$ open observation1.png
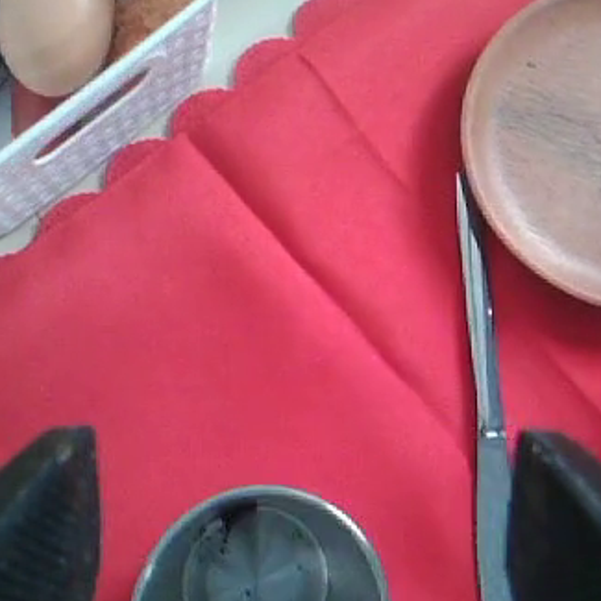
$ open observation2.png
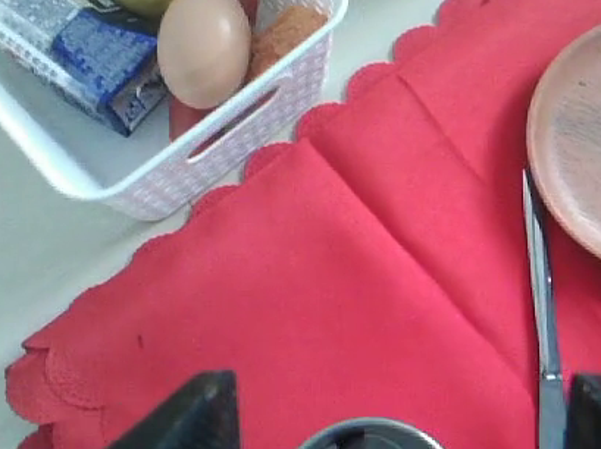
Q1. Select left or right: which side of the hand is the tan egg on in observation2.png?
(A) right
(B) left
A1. B

